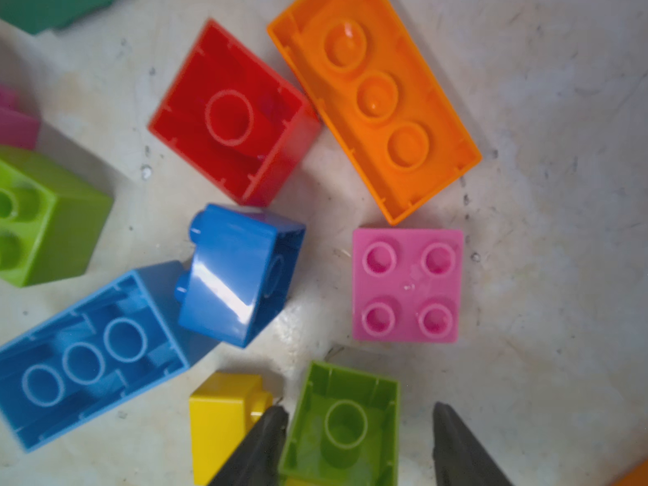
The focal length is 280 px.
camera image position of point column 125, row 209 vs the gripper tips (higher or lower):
higher
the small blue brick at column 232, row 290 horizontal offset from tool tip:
left by 0.033 m
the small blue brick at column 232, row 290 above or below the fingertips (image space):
above
